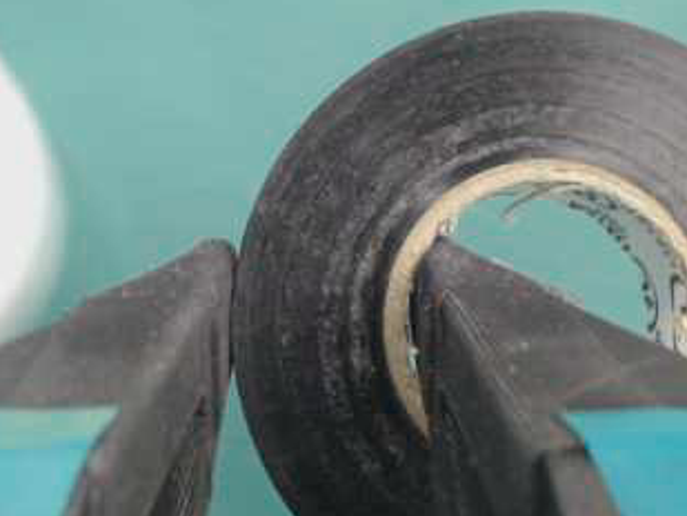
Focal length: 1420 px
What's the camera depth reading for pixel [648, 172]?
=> 0.143 m.
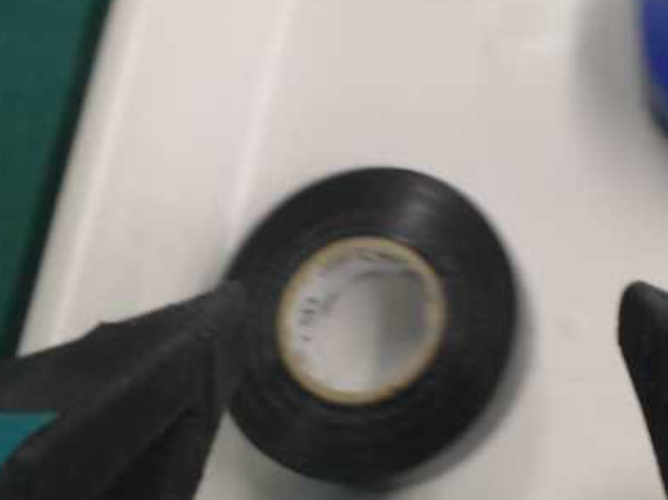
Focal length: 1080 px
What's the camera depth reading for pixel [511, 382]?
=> 0.225 m.
